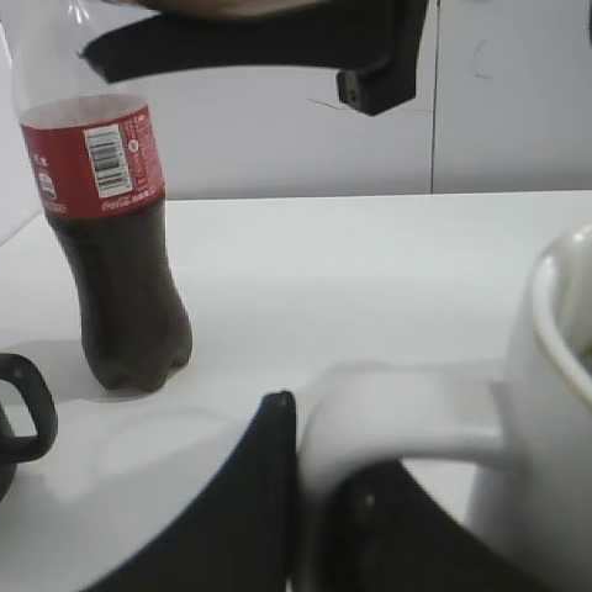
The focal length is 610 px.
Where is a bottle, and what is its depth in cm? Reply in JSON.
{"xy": [86, 128], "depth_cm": 27.6}
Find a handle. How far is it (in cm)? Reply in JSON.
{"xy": [12, 369], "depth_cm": 25.7}
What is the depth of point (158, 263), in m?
0.33
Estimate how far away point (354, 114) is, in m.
0.58
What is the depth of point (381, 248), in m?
0.49
